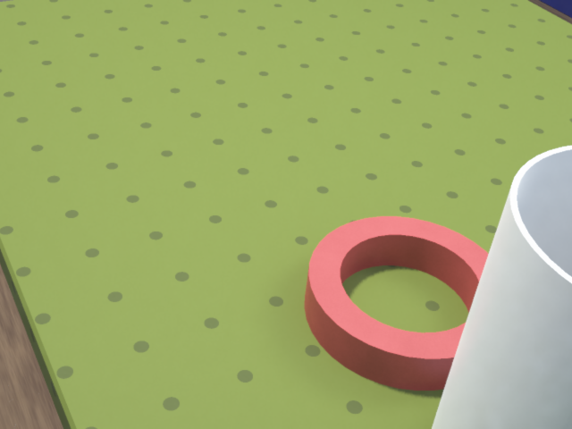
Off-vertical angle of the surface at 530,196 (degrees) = 0
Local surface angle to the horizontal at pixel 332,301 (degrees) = 0
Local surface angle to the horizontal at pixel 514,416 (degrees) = 90
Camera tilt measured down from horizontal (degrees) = 38
